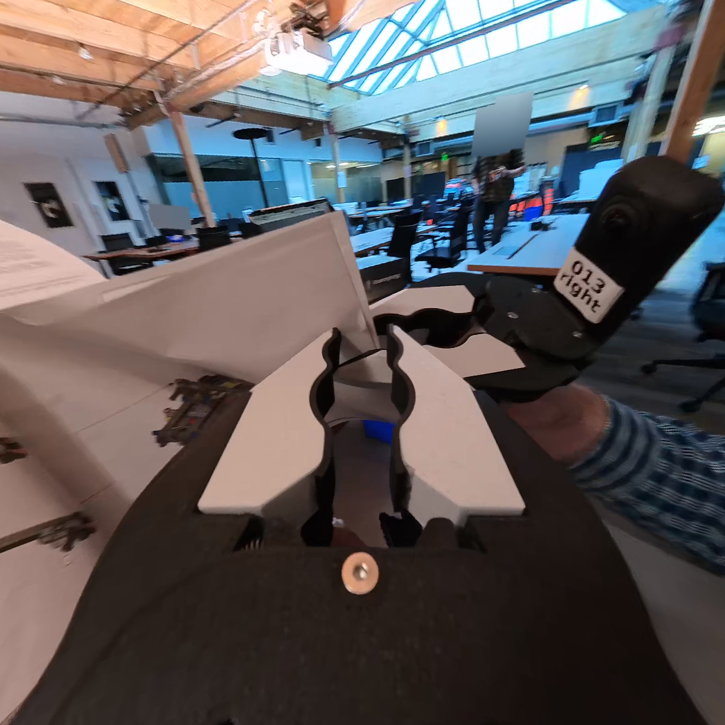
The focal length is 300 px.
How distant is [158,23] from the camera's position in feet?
13.532

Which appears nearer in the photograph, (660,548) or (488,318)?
(488,318)

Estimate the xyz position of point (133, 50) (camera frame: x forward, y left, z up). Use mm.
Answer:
(4214, 3168, 4329)

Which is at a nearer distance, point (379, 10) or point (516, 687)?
point (516, 687)

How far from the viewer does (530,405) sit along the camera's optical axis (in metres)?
0.213

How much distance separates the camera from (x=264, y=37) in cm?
413.3

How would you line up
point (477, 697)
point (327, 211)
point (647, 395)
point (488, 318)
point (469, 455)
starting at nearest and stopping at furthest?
1. point (477, 697)
2. point (469, 455)
3. point (488, 318)
4. point (327, 211)
5. point (647, 395)

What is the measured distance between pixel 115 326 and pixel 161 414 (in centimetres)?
8.1

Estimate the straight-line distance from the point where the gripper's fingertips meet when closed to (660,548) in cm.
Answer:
43.1

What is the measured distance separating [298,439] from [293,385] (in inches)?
0.91

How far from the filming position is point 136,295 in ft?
0.494

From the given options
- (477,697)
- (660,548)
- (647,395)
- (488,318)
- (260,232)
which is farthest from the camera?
(647,395)

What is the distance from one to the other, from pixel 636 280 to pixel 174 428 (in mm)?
297

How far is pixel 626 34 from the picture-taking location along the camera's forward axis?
4.467m

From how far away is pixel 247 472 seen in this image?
0.070 metres

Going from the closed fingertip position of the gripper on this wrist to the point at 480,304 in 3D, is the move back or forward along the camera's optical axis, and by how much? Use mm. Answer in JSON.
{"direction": "forward", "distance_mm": 42}

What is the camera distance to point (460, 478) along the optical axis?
6.8cm

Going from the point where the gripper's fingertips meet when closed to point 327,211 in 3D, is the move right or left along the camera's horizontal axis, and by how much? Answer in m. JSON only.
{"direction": "left", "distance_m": 0.091}

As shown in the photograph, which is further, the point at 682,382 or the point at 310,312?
the point at 682,382

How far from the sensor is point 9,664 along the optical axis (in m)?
0.127

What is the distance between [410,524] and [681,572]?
27.4 centimetres

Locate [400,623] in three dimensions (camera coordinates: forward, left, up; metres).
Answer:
(0.044, -0.005, -0.038)

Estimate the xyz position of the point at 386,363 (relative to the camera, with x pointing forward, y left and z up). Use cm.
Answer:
(14.5, -1.2, -0.1)

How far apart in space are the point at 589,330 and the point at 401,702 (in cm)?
20.8

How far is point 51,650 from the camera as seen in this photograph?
0.134 m

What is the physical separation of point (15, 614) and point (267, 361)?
0.503ft

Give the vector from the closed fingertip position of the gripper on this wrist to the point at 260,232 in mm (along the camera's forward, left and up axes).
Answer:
(472, 209, 250)
